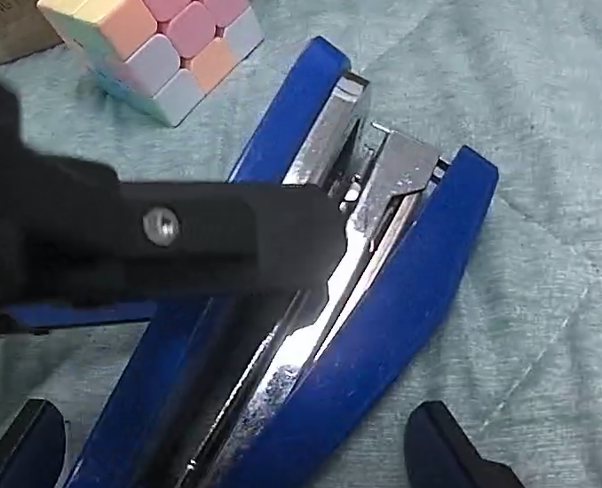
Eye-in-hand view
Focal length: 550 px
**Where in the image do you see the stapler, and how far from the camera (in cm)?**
(x=273, y=344), 11.6cm

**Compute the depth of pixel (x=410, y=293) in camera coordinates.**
11.7cm

